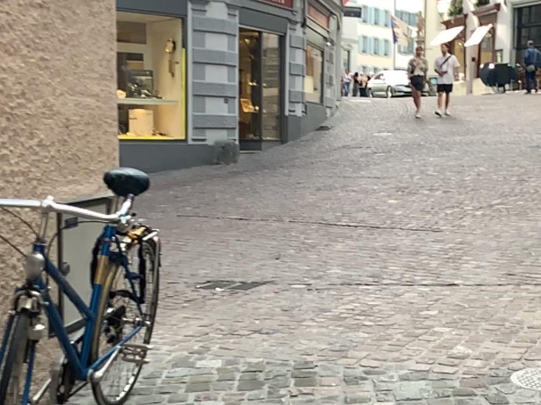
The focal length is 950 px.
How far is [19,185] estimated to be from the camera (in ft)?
11.7

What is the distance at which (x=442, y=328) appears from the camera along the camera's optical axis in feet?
14.7

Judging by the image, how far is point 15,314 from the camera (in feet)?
8.99

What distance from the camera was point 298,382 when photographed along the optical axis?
3.86 meters

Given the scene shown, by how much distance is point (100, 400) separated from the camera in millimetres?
3519

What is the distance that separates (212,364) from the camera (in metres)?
4.13

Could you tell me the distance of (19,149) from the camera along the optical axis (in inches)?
141

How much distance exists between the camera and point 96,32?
4.35 m

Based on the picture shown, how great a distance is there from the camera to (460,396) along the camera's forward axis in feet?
11.8

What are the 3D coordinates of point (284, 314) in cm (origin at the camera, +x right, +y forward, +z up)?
(7, 482, -57)
